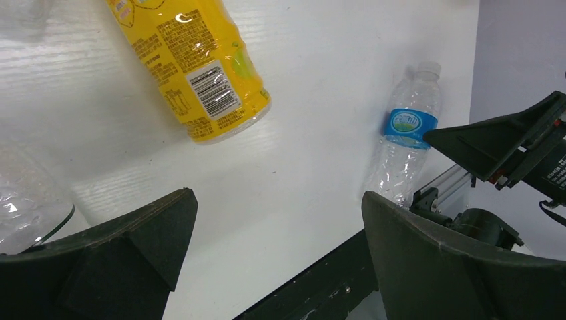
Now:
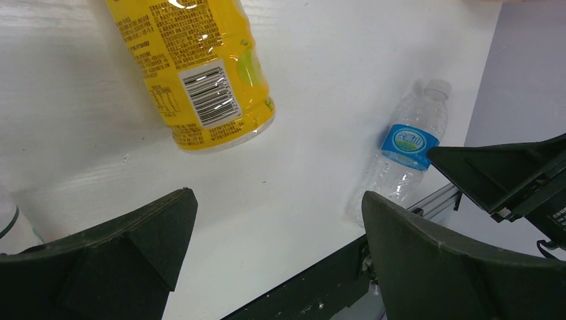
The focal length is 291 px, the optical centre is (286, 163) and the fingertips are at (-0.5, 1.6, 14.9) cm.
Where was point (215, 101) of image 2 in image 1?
[218, 95]
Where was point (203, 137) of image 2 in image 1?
[212, 127]
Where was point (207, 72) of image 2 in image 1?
[208, 72]
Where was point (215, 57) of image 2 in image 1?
[212, 58]
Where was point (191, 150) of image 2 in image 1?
[204, 141]
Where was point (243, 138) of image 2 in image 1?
[245, 124]
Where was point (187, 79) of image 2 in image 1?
[193, 79]
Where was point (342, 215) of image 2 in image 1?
[356, 200]
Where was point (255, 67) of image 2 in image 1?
[247, 64]
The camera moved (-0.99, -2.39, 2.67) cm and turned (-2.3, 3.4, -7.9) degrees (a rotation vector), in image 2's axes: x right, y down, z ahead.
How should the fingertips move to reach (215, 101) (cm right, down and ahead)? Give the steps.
Match in image 1: (218, 95)
Lens distortion: small
Without the rotation = (218, 95) rotated by (2.3, -3.4, 7.9) degrees = (210, 71)
Shift in y = 71 - 101 = -30 px
Pixels from centre = 71 - 163 = -92 px
Depth = (focal length * move down - pixels from centre * move ahead) / shift = (291 * (-2.39) - (-92) * 2.67) / (-30) = (-695.49 - (-245.64)) / (-30) = -449.85 / (-30) = 15.0 cm
Right of the camera = (x - centre x) * depth / focal length = (215 - 286) * 15.0 / 291 = -3.7 cm
Down from the camera = (y - centre y) * depth / focal length = (101 - 163) * 15.0 / 291 = -3.2 cm
From the fingertips = (right, down, depth) - fingertips = (-3.7, -3.2, 15.0) - (-0.5, 1.6, 14.9) = (-3.2, -4.8, 0.1) cm
Would closing now pinch that exact spot? no
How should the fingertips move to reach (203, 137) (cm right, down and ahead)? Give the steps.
Match in image 1: (212, 127)
Lens distortion: small
Without the rotation = (212, 127) rotated by (2.3, -3.4, 7.9) degrees = (199, 103)
Shift in y = 103 - 137 = -34 px
Pixels from centre = 103 - 163 = -60 px
Depth = (focal length * move down - pixels from centre * move ahead) / shift = (291 * (-2.39) - (-60) * 2.67) / (-34) = (-695.49 - (-160.2)) / (-34) = -535.29 / (-34) = 15.7 cm
Right of the camera = (x - centre x) * depth / focal length = (203 - 286) * 15.7 / 291 = -4.5 cm
Down from the camera = (y - centre y) * depth / focal length = (137 - 163) * 15.7 / 291 = -1.4 cm
From the fingertips = (right, down, depth) - fingertips = (-4.5, -1.4, 15.7) - (-0.5, 1.6, 14.9) = (-4.0, -3.0, 0.8) cm
Would closing now pinch that exact spot? no
